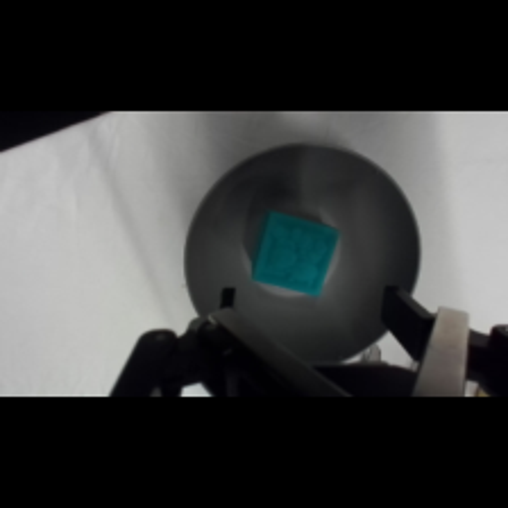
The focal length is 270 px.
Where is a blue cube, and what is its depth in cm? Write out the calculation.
Location: (295, 255)
Edge pixels: (259, 245), (329, 263)
Apparent size = sqrt((329 - 259)**2 + (263 - 245)**2) = 72 px
Real size ~ 5.9 cm
Distance = focal length * real size / apparent size = 270 * 5.9 / 72 = 22.1 cm
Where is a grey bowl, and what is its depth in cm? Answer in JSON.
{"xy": [377, 250], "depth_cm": 23.1}
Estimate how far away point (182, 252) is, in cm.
25.8
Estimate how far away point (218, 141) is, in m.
0.238
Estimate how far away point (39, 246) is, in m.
0.256
